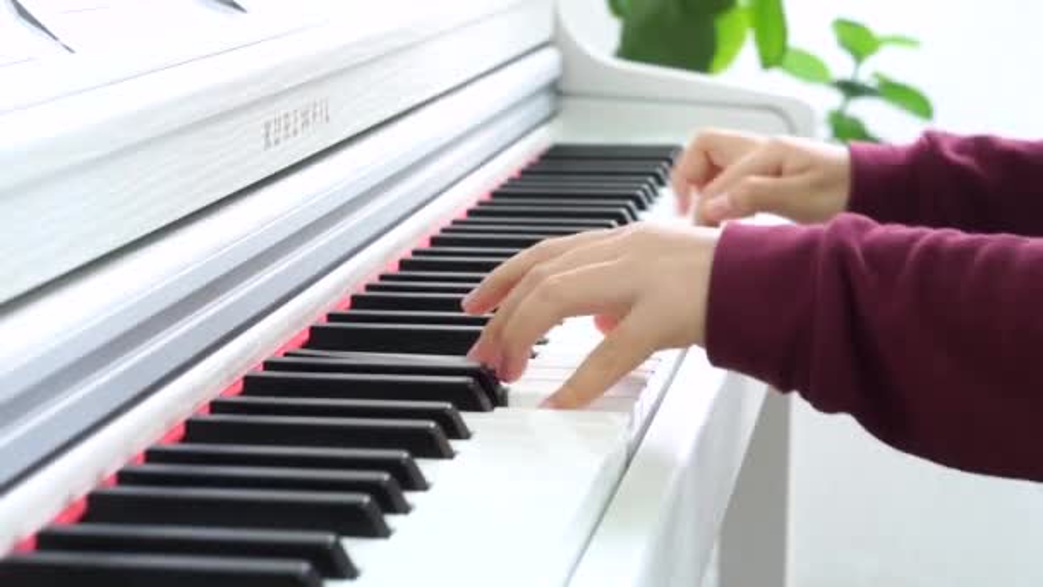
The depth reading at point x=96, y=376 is 64.0 centimetres.
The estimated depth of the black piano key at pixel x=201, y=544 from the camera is 58.9 centimetres.
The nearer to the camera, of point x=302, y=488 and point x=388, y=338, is point x=302, y=488.
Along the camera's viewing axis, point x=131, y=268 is 66.3 centimetres out.
